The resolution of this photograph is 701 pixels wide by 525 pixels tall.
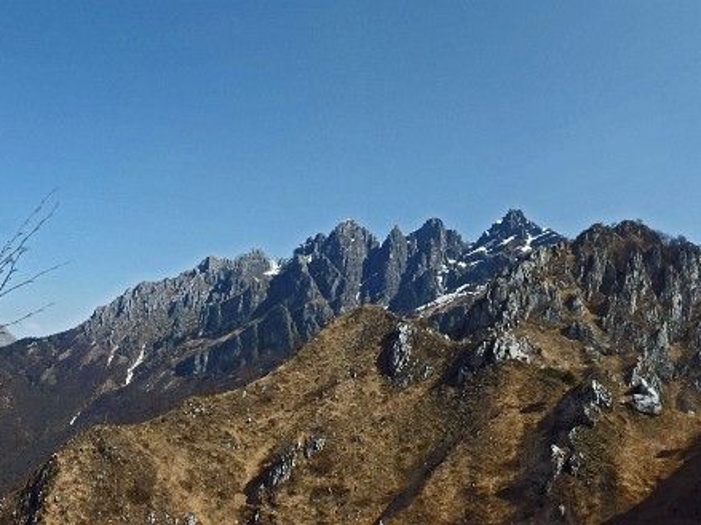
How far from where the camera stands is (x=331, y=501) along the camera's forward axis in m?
57.7

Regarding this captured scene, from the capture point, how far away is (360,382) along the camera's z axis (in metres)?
73.1

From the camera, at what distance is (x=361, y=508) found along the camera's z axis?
57136 mm

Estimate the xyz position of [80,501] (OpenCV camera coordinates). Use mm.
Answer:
(-17470, 15604, 51124)

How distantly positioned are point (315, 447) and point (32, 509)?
2121cm

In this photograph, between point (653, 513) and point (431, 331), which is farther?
point (431, 331)

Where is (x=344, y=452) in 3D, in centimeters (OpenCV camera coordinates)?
(-96, 1402, 6282)

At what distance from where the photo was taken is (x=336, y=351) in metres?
78.6

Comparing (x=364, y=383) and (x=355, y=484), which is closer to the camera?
(x=355, y=484)

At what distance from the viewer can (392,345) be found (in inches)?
3047

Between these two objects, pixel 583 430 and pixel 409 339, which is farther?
pixel 409 339

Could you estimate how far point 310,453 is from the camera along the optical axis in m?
61.6

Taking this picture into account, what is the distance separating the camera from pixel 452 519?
54.9 meters

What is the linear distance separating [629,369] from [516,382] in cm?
1345

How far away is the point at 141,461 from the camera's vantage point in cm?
5533

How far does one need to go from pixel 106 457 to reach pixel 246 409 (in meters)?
14.7

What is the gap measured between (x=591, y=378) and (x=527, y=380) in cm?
551

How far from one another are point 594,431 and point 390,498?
14891 mm

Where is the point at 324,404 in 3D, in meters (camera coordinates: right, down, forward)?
(-2.56, 11.51, 68.57)

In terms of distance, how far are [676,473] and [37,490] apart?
4083 centimetres

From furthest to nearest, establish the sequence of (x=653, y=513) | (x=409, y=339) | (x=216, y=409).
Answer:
(x=409, y=339) → (x=216, y=409) → (x=653, y=513)

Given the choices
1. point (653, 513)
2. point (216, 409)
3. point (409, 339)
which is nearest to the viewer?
point (653, 513)

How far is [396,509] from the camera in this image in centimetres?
5580
